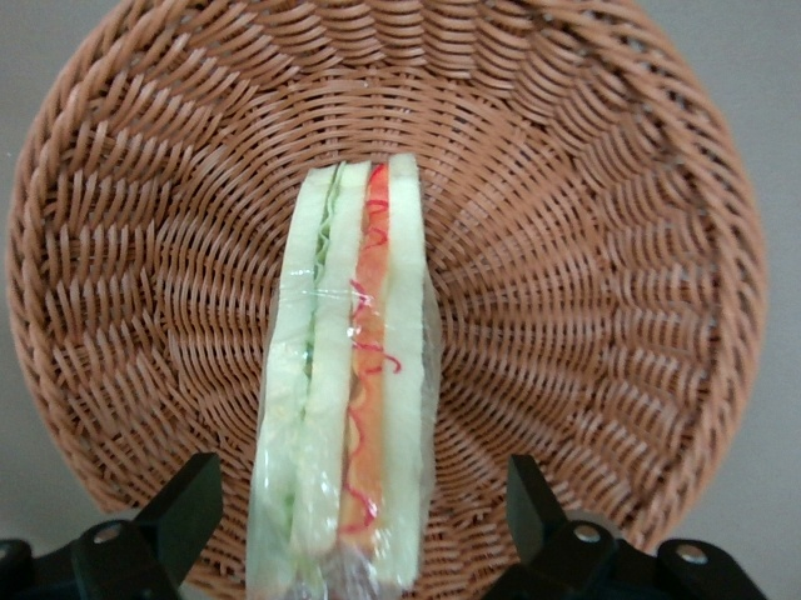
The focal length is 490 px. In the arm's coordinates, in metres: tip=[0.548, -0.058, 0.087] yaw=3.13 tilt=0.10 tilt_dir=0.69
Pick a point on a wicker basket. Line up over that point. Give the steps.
Wicker basket: at (600, 251)
Going straight down, the gripper lands at: (367, 461)
Gap right in the picture ≈ 0.095 m
Gap up in the picture ≈ 0.062 m
Picture right, in the arm's axes = (cos(yaw), sin(yaw)) = (cos(3.13), sin(3.13)) = (-1.000, 0.012)
Picture up, in the arm's axes = (-sin(yaw), cos(yaw)) = (-0.012, -1.000)
Move = gap right × picture right + gap up × picture up = 0.095 × (-1.000, 0.012) + 0.062 × (-0.012, -1.000) = (-0.096, -0.061) m
Goal = tip + move = (0.548, -0.058) + (-0.096, -0.061) = (0.452, -0.119) m
Length of the move = √((-0.096)² + (-0.061)²) = 0.114 m
Lined up before the move (within 0.02 m)? 0.114 ≥ 0.02, so no
